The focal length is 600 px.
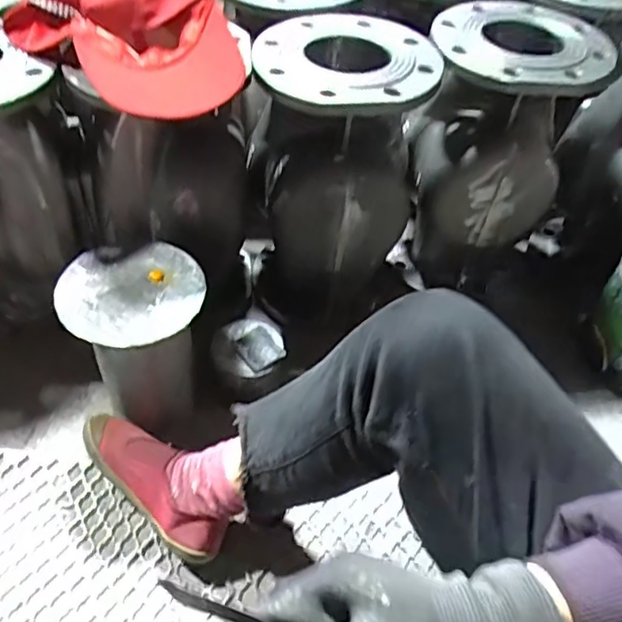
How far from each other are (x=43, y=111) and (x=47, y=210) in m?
0.110

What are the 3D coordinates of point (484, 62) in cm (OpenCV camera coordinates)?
(19.0, -27.3, 68.0)

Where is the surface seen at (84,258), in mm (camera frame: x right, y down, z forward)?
(-251, -58, 651)

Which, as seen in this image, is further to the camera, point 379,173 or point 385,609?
point 379,173

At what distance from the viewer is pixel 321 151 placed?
70.0 centimetres

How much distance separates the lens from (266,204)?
81.3cm

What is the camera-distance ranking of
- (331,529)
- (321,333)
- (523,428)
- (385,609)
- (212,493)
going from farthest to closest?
(321,333) > (331,529) > (212,493) > (523,428) > (385,609)

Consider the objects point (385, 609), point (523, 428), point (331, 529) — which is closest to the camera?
point (385, 609)

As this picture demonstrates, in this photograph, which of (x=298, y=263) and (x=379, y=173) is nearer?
(x=379, y=173)

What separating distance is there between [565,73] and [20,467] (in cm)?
75.9

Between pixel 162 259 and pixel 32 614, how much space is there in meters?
0.399

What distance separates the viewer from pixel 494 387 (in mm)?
399

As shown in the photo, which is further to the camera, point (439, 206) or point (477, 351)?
point (439, 206)

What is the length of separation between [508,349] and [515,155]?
411mm

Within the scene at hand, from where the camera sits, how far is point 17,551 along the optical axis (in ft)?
2.093

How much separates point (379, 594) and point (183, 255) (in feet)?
1.549

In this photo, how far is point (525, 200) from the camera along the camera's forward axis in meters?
0.786

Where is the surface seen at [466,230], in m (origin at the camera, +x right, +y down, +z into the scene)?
(0.214, -0.112, 0.847)

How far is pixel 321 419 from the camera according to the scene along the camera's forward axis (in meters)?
0.475

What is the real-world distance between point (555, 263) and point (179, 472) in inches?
25.45

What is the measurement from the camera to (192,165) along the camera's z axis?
701mm

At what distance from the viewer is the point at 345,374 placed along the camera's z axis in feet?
1.463

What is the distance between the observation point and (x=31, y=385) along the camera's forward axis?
98.3 cm
